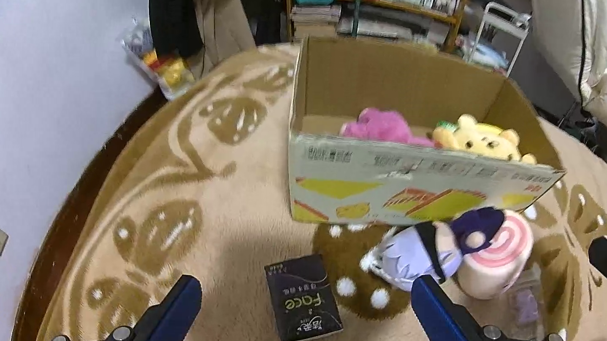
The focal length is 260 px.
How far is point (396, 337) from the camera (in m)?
0.189
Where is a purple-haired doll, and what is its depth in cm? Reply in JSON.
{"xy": [432, 254], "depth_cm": 16.7}
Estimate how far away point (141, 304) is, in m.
0.199
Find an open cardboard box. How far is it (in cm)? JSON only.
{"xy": [420, 182], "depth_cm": 17.1}
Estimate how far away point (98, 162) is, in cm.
81.2
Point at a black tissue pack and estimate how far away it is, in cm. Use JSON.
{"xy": [303, 304], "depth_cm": 18.2}
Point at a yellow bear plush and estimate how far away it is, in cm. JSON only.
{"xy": [485, 139], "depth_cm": 19.9}
